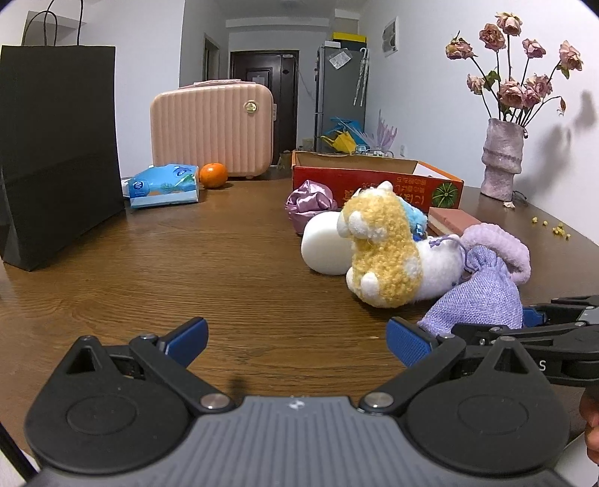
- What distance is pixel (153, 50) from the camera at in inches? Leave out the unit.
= 79.6
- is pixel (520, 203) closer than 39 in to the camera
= Yes
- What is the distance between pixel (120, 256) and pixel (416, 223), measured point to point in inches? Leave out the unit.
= 15.1
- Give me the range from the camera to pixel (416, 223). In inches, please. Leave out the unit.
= 13.4
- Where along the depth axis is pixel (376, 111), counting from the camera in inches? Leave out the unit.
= 97.6
